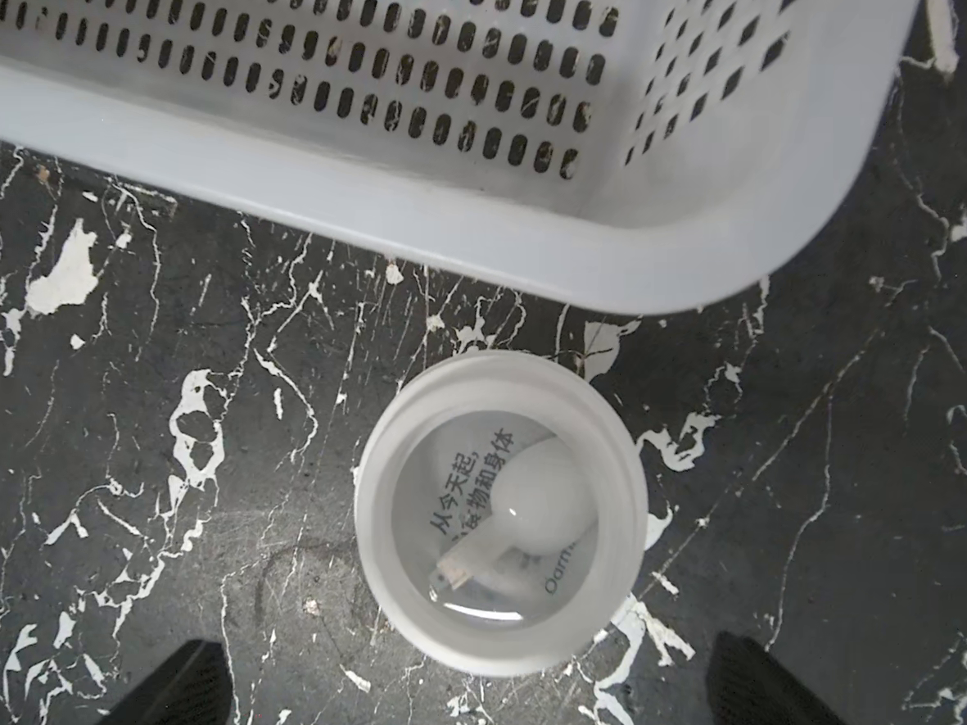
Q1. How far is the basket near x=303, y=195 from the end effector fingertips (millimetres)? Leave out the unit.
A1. 84

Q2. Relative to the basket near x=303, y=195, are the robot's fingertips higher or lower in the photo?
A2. lower

